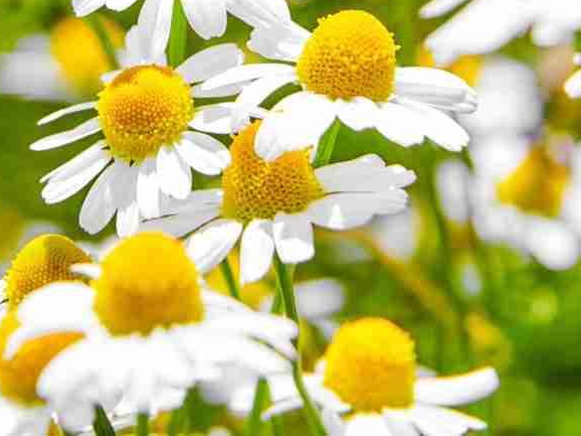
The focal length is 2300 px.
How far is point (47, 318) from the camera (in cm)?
15.4
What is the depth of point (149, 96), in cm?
17.9
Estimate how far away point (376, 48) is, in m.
0.18
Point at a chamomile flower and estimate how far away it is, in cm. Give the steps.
Position in the image: (343, 87)
Edge pixels: (207, 81), (475, 103)
Size in pixels = √((475 − 207)² + (103 − 81)²) = 269 px
Real size ≈ 2.1 cm
Distance from the camera = focal length × real size ÷ size in pixels = 2300 × 2.1 ÷ 269 = 18.0 cm
